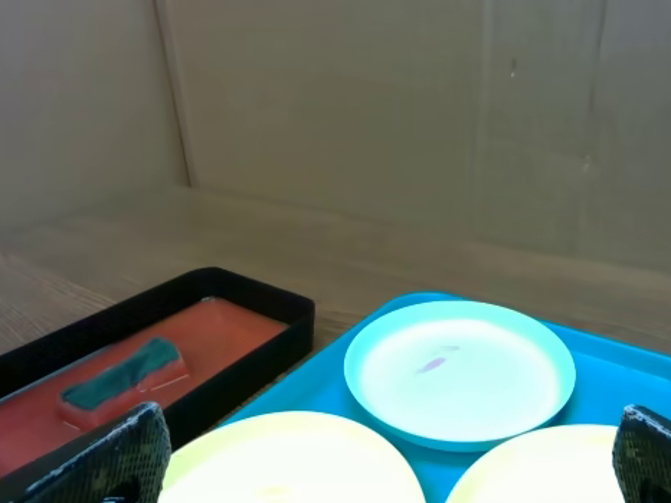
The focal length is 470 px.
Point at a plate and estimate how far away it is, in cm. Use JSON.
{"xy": [461, 369], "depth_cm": 40.0}
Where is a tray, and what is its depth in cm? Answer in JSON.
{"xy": [628, 375], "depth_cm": 38.5}
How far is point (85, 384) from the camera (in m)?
0.379
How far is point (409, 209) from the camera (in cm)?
73.1
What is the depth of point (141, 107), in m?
0.944
